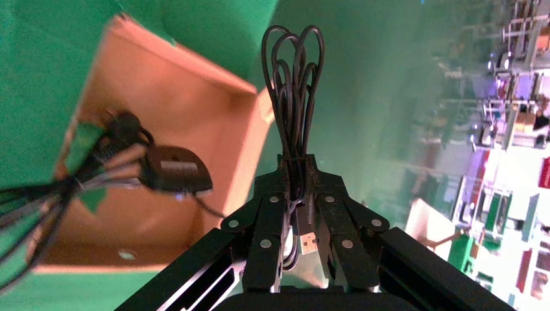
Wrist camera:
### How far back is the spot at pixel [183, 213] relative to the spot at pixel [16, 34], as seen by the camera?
0.141 metres.

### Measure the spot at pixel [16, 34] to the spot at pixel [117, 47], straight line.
0.076 metres.

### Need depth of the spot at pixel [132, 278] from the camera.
0.343 metres.

